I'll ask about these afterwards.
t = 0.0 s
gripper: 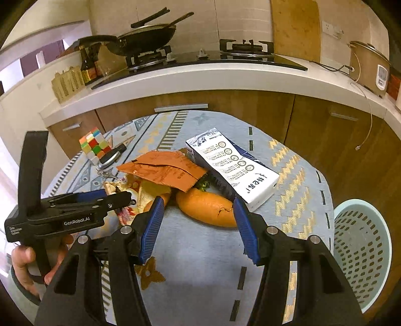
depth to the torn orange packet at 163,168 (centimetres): 18.6
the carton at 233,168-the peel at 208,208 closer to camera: peel
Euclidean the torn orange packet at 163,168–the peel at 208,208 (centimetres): 7.3
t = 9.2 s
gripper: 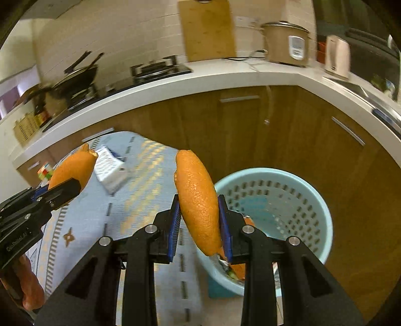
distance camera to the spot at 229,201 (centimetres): 35.4
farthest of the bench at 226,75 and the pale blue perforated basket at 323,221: bench
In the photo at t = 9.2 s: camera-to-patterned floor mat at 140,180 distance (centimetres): 26.3
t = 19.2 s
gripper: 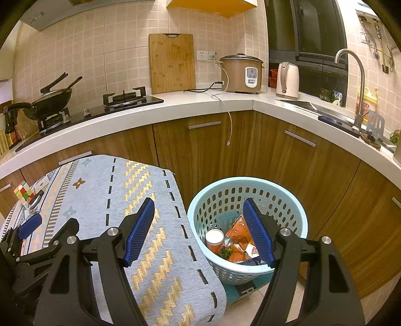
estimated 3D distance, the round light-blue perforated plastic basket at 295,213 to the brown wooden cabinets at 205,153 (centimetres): 43.9
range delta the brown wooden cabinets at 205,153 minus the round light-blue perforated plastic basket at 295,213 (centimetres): 35.4
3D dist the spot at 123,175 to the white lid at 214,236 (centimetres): 29.1
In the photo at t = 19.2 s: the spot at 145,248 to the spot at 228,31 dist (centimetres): 143.2
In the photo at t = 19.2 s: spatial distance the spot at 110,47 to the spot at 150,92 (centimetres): 44.3
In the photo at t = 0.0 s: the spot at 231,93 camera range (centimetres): 33.8
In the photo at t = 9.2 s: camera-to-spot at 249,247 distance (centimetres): 6.7
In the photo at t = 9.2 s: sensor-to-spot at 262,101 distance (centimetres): 48.7
